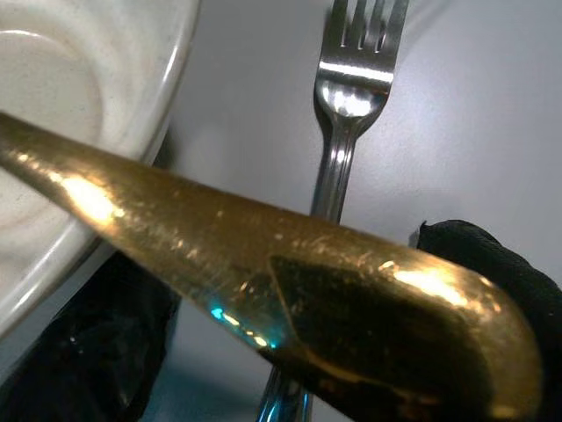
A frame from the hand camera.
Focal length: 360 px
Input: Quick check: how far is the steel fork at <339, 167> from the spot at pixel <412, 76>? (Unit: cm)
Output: 3.9 cm.
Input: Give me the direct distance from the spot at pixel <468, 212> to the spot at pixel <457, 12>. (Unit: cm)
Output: 6.5 cm.
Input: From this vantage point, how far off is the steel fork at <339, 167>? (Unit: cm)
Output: 10.2 cm.
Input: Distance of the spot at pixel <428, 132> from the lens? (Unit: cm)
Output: 10.9 cm.
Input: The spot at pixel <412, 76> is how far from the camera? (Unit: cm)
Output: 11.1 cm.
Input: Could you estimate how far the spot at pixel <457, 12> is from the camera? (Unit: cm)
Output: 11.4 cm.
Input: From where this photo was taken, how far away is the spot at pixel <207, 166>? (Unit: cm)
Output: 10.8 cm.
